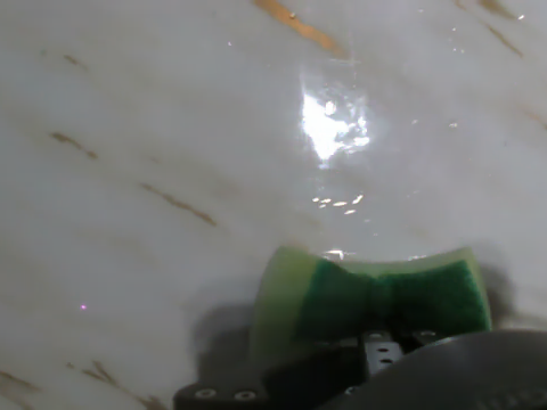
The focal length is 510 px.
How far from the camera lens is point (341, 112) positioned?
0.228 m

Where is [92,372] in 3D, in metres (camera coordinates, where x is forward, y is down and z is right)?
(0.232, 0.074, -0.080)

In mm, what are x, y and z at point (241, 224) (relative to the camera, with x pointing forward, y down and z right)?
(230, 9, -14)

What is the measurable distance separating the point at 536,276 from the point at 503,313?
22 mm

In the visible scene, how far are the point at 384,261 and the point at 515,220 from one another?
6.1 centimetres

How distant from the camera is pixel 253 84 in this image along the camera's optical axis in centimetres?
23.0

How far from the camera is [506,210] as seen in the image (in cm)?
22.5

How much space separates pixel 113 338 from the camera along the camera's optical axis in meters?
0.232

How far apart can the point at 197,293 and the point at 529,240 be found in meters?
0.149

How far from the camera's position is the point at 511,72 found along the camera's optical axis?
0.739 feet

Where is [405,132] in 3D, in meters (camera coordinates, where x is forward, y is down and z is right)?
(0.227, -0.032, 0.059)

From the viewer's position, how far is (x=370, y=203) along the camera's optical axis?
22.8 cm

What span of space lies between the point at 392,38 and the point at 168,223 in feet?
0.425

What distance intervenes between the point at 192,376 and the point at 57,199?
3.86 inches

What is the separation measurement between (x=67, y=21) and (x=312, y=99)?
0.372 ft

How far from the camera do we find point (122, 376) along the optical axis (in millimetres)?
232

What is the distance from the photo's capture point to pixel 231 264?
0.230 m

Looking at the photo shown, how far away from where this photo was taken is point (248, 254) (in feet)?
0.754
